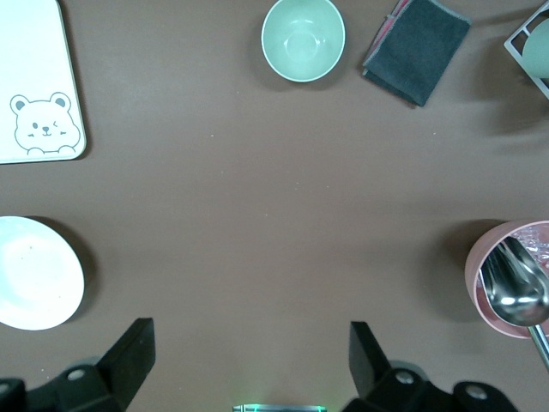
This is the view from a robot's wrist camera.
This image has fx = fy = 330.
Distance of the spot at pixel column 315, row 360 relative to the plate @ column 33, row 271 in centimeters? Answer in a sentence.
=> A string stretched from the plate @ column 33, row 271 to the spot at pixel column 315, row 360 would measure 57.1 cm.
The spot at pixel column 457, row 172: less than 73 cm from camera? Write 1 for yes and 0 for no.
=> 1
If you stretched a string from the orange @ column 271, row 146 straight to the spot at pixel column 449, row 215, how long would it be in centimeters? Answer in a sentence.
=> I can't answer that: there isn't an orange in the photo.
